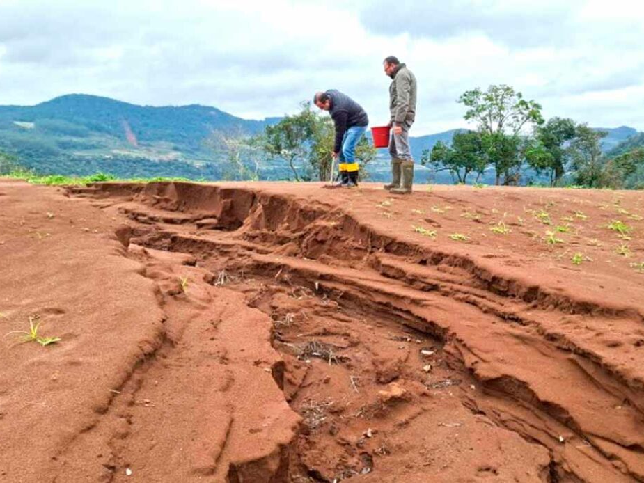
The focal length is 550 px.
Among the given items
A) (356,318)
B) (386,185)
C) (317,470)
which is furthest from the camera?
(386,185)

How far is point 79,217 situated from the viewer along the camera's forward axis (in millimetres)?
6512

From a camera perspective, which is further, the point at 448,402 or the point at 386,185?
the point at 386,185

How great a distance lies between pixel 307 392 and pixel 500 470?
4.53 ft

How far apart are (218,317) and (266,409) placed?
1.34 m

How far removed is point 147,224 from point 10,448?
609cm

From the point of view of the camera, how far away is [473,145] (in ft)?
87.0

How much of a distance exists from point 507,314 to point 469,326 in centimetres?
30

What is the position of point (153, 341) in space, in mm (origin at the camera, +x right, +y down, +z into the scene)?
(-996, 592, 3318)

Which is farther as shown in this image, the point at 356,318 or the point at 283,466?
the point at 356,318

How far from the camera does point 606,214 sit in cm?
750

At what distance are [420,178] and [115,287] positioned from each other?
34503 millimetres

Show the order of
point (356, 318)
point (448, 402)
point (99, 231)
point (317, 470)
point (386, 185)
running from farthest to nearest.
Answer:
point (386, 185) → point (99, 231) → point (356, 318) → point (448, 402) → point (317, 470)

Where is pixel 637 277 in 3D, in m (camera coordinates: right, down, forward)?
(2.56, 0.29, 4.39)

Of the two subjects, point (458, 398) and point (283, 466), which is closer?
point (283, 466)

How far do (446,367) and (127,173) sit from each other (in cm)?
6830

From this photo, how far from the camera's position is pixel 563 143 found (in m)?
28.7

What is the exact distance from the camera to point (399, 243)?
5341mm

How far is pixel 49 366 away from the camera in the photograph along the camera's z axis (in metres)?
2.90

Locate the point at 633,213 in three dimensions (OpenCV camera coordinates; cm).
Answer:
(437, -40, 760)

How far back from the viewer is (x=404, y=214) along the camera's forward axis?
6369 millimetres

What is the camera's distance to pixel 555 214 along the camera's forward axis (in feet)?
23.9

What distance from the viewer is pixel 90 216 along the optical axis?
21.9 ft
